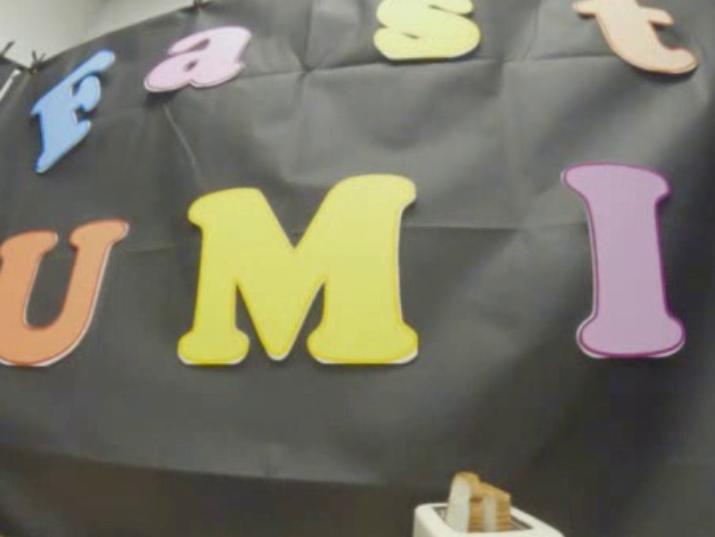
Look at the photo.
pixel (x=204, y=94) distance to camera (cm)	94.8
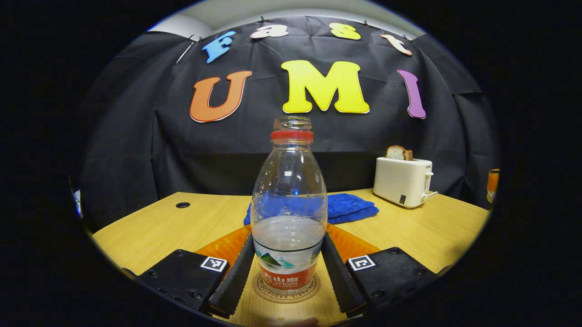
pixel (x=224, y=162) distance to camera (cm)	51.4
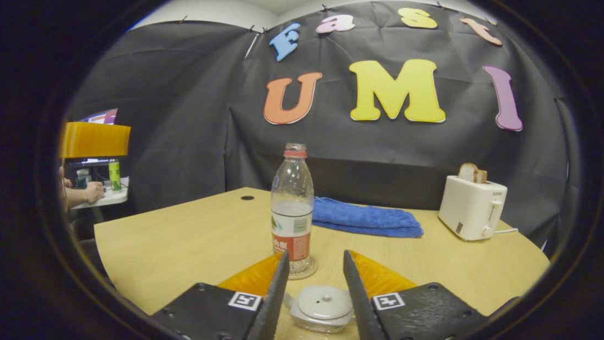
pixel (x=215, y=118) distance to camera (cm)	87.7
